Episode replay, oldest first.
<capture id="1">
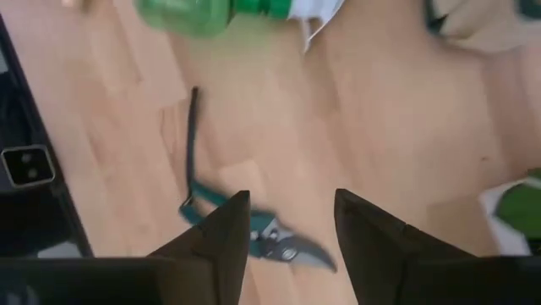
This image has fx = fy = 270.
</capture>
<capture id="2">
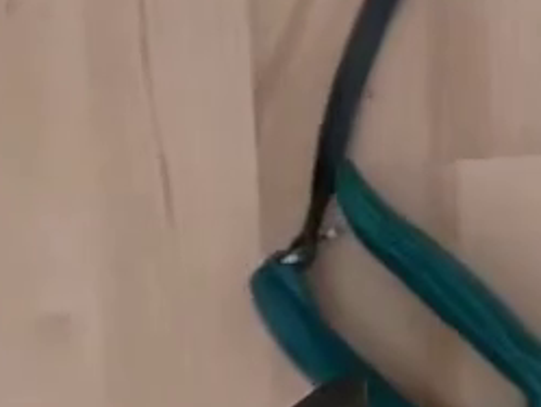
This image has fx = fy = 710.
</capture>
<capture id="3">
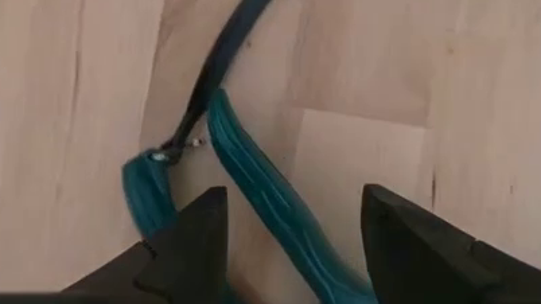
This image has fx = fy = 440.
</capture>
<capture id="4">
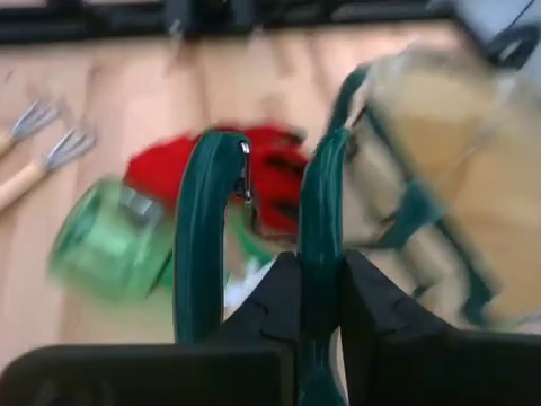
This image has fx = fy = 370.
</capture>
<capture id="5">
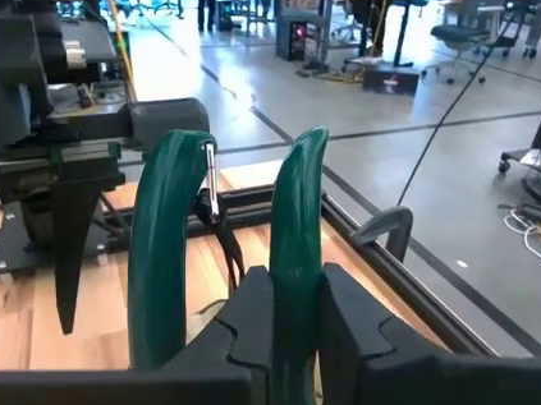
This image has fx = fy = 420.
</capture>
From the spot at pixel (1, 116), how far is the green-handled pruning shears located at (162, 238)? approx. 5.5 centimetres
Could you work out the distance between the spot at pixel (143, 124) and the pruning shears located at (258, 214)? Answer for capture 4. approx. 17.8 centimetres
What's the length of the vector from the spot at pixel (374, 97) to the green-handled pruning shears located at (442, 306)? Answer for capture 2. approx. 5.5 centimetres
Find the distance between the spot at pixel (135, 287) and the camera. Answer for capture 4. approx. 24.3 centimetres
